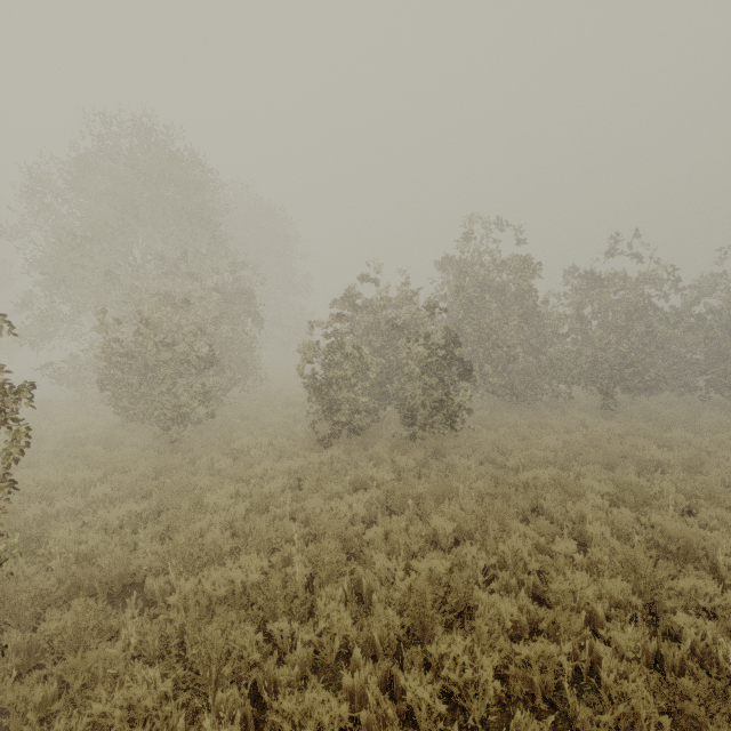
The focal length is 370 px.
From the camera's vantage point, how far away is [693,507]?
7.46 metres

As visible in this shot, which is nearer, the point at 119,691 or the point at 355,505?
the point at 119,691

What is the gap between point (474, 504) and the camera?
744 centimetres

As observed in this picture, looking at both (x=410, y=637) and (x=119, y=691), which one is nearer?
(x=119, y=691)

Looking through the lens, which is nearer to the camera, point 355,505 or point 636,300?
point 355,505

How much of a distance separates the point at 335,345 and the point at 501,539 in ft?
18.3

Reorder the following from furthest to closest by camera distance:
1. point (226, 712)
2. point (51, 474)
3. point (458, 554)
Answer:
point (51, 474) → point (458, 554) → point (226, 712)

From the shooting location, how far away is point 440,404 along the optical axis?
32.1ft

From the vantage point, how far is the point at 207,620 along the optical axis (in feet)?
14.8

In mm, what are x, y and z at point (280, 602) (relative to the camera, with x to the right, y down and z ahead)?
(-1047, 2915, 4496)

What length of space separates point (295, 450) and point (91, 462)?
16.2 feet

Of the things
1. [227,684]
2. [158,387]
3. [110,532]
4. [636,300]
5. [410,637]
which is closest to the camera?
[227,684]

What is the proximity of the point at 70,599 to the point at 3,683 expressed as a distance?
1404 mm

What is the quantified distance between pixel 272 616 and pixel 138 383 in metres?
8.85

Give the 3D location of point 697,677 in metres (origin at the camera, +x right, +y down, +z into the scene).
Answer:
(3.30, 3.11, 3.64)

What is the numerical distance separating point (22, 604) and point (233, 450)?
20.8 ft

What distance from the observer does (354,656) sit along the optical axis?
13.1 feet

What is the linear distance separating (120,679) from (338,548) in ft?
9.63

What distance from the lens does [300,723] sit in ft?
11.0

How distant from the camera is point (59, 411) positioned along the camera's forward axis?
47.0 ft

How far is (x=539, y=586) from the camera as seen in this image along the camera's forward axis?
206 inches

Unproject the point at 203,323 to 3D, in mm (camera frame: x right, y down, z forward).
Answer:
(-5935, -1531, 13422)

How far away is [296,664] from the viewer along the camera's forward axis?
383 cm
